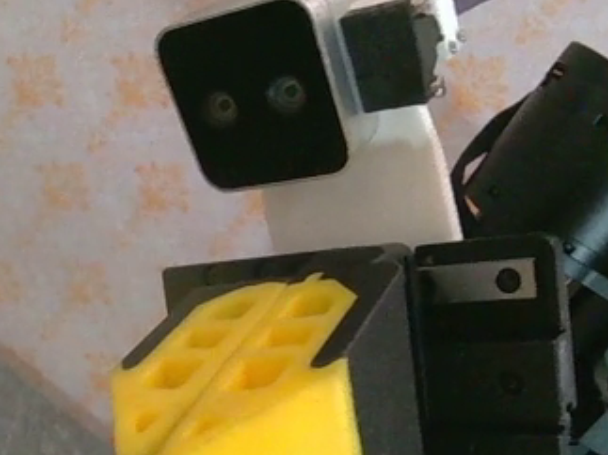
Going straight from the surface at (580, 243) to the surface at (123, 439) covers 6.2 inches.
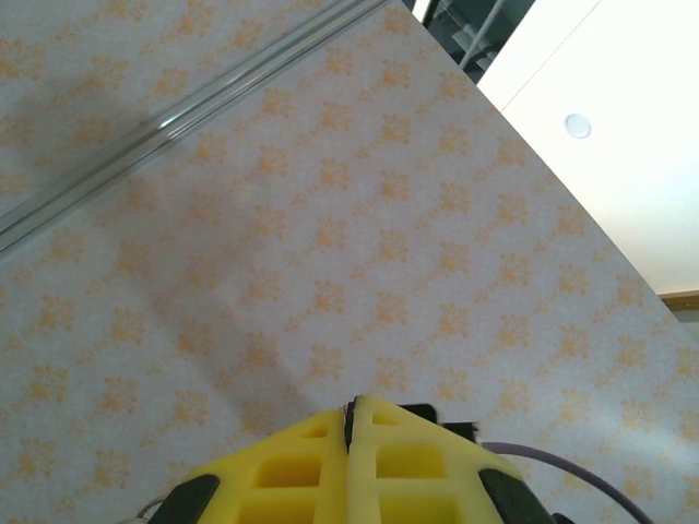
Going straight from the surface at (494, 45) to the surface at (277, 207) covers 90.1 inches.
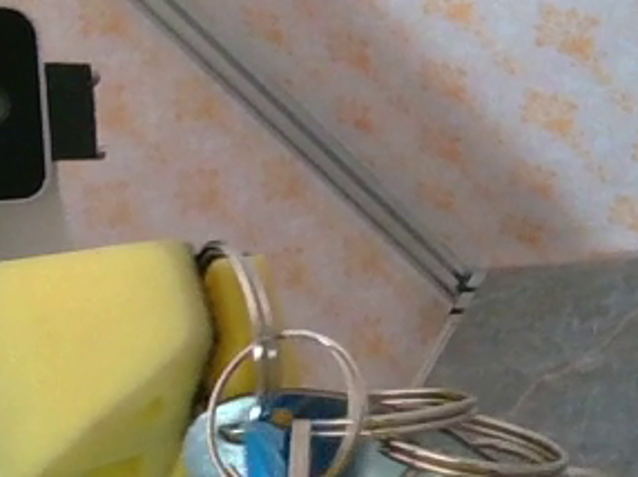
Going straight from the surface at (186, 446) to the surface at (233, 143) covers 31.2 inches.
